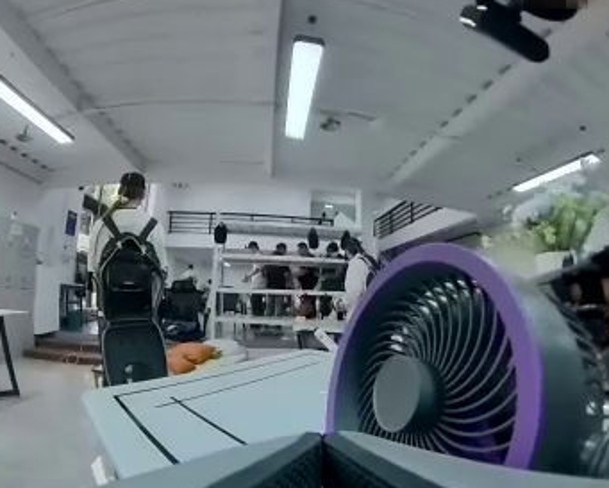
Distance, point column 500, row 299 to point column 188, row 299 in m? Number only. Answer: 3.78
Distance, point column 375, row 93 to point column 208, row 419 in m? Number only. Answer: 2.92
Distance, point column 386, row 165 to point column 241, row 370 in m? Number only. Answer: 3.89
Nearer to camera: point column 208, row 419, or point column 477, row 113? Answer: point column 208, row 419
what depth is point column 375, row 93 at
Use m. Number only. Answer: 2.51
Is distance camera to point column 386, row 165 smaller than 2 m? (yes/no) Answer: No
does point column 188, row 299 exceed 8 m in distance from the camera
(yes/no) Answer: No
